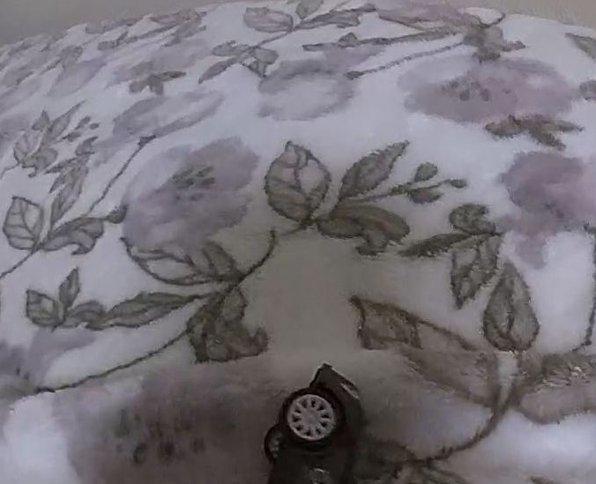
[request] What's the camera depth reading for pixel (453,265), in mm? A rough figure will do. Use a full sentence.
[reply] The z-distance from the camera to pixel (453,265) is 161 mm.
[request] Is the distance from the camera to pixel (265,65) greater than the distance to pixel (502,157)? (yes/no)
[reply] yes
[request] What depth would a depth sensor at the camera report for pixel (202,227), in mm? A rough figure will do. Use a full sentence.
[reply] Pixel (202,227) lies at roughly 205 mm from the camera.
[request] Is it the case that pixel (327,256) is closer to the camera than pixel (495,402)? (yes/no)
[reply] no
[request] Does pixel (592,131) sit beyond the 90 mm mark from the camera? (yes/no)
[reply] yes
